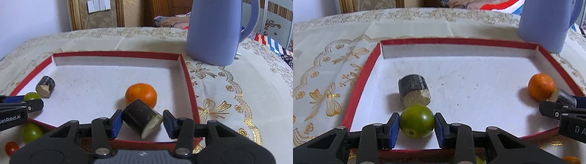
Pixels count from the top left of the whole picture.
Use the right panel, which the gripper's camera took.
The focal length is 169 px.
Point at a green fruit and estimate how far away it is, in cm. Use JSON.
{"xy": [416, 121], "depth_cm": 13.4}
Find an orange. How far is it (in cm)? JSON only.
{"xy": [541, 87], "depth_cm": 17.9}
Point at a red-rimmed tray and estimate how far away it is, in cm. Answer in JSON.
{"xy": [364, 82], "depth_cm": 20.3}
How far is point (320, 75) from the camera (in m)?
0.254
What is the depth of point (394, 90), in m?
0.224
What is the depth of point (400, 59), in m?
0.282
